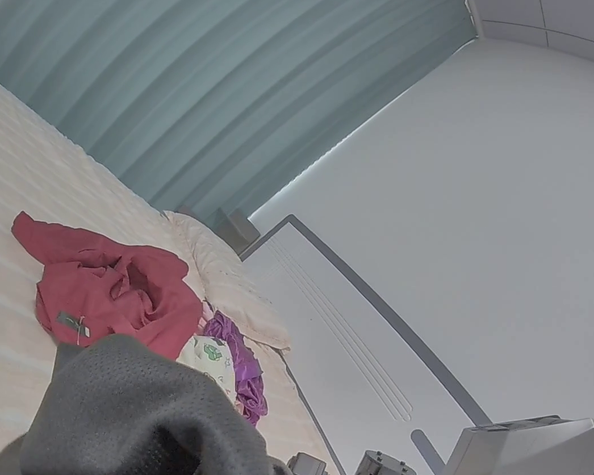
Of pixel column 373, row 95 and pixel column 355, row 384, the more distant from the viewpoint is pixel column 373, row 95.
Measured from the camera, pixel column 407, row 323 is 94 centimeters away.
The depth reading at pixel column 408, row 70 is 189 centimeters.
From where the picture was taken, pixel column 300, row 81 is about 161 centimeters away.
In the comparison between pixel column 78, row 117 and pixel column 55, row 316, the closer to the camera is pixel column 55, row 316.
